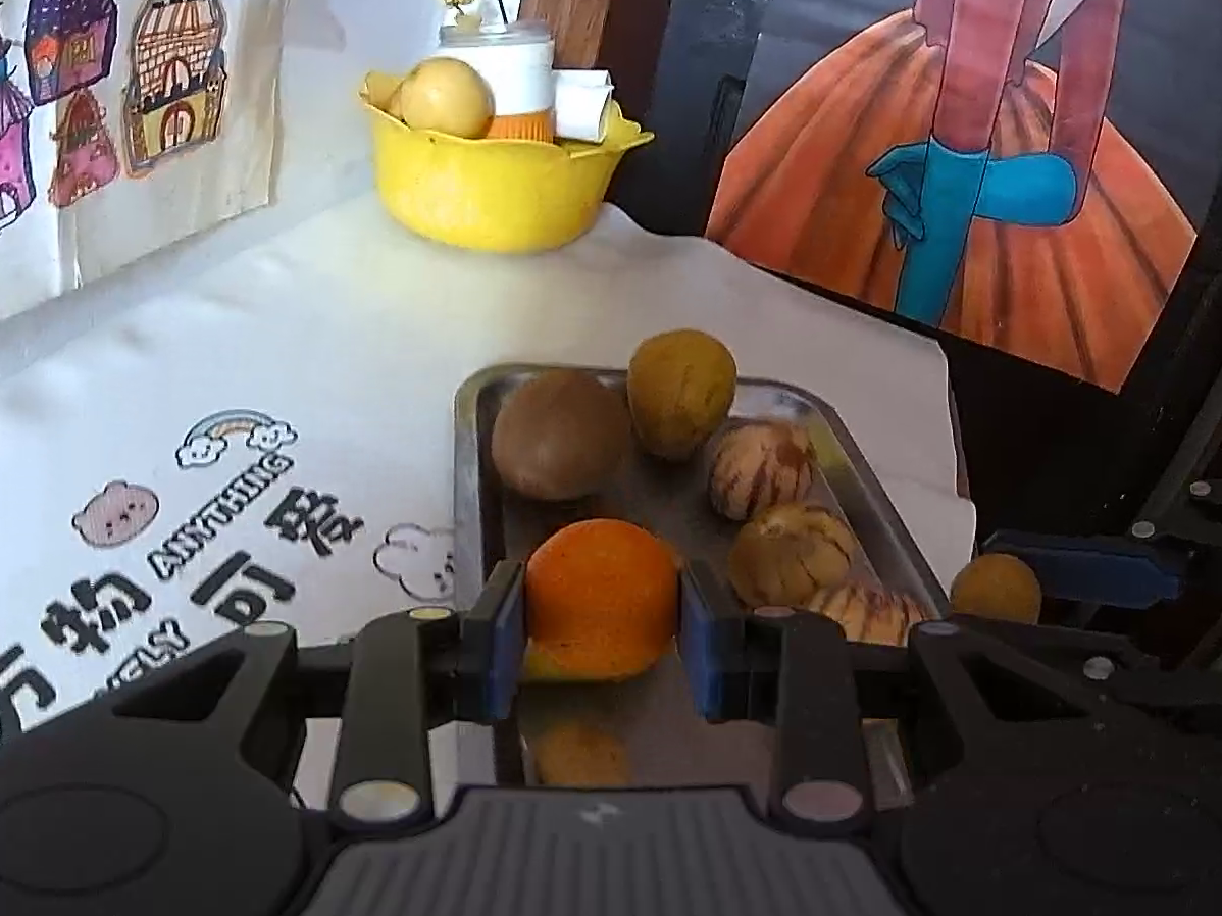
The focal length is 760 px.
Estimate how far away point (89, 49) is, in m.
0.280
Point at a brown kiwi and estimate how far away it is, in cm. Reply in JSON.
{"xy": [559, 434], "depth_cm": 31.2}
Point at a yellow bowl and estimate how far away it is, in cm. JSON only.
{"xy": [493, 192], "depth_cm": 47.1}
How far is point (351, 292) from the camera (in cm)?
44.8
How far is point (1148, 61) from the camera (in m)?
0.624
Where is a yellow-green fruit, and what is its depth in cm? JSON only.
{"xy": [681, 391], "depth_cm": 35.0}
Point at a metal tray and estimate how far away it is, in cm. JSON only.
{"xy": [474, 467], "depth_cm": 32.0}
